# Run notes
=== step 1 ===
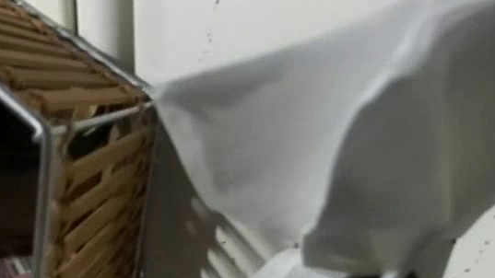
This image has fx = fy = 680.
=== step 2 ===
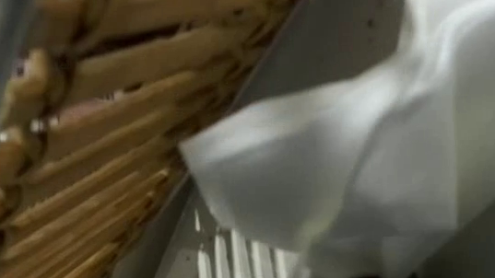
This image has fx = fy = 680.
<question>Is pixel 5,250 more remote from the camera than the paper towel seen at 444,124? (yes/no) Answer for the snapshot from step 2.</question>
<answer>yes</answer>
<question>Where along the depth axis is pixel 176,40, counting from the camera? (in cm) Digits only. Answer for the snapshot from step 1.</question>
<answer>31.0</answer>
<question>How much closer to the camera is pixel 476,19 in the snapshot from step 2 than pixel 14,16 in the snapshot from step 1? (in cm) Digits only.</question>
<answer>21.0</answer>
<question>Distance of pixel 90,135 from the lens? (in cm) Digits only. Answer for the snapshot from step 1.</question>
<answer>24.8</answer>
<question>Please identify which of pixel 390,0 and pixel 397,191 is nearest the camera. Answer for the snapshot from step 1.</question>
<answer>pixel 397,191</answer>
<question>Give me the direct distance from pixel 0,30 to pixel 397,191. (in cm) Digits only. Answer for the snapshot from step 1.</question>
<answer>21.0</answer>
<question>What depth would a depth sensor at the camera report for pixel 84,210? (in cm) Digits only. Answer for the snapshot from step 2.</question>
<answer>18.7</answer>
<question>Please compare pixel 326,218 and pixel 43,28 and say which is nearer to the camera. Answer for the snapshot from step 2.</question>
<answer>pixel 43,28</answer>
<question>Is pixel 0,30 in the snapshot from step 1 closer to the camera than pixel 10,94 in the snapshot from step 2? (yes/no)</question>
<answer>no</answer>
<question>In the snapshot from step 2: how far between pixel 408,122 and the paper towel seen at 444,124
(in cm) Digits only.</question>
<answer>0.6</answer>
